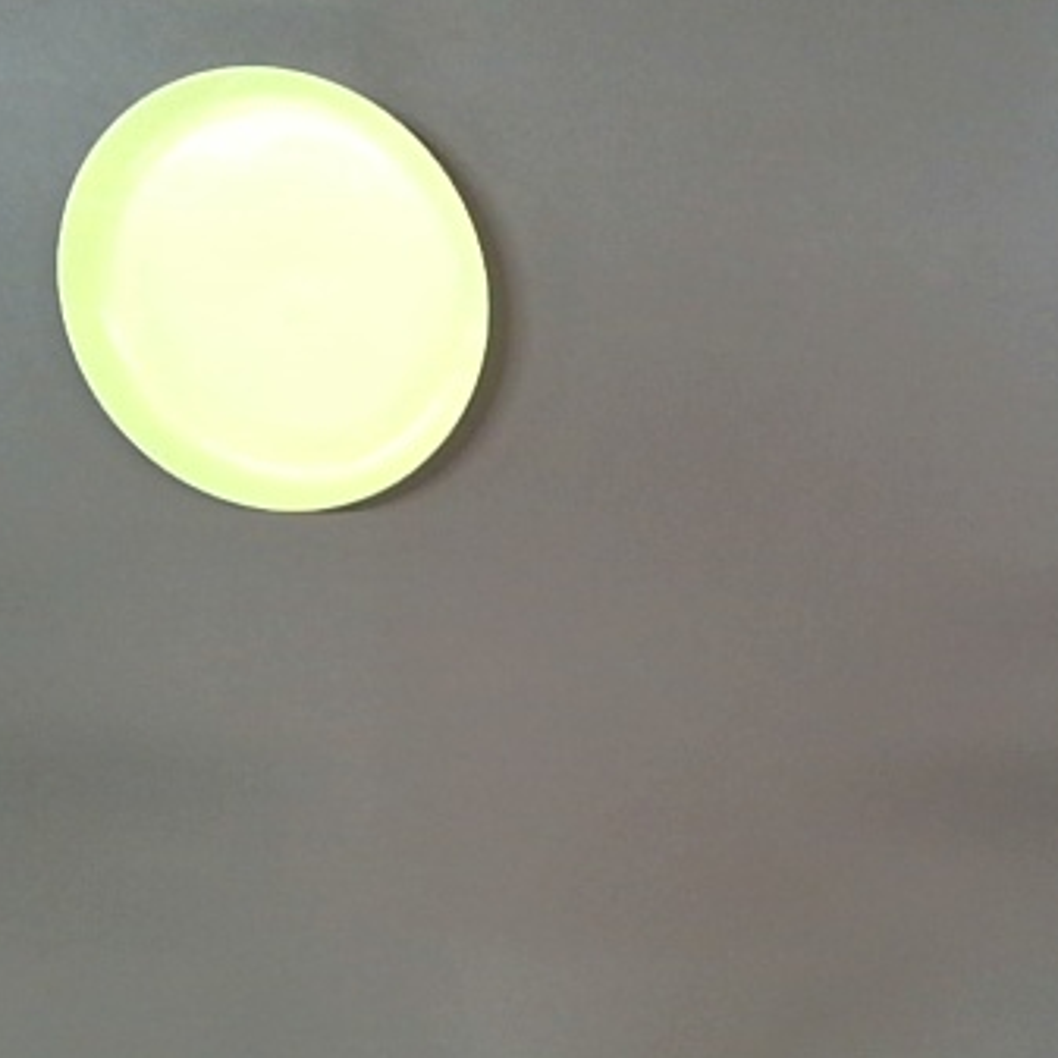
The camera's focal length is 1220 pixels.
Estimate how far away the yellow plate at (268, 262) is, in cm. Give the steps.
Real span ~ 18.7 cm
Edge pixels: (111, 127), (435, 451)
Apparent span = sqrt((435 - 111)**2 + (451 - 127)**2) = 458 px
Distance from the camera = focal length * real span / apparent span = 1220 * 18.7 / 458 = 49.8 cm
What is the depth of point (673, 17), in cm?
51.0
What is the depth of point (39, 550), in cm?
57.2
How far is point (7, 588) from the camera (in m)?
0.577
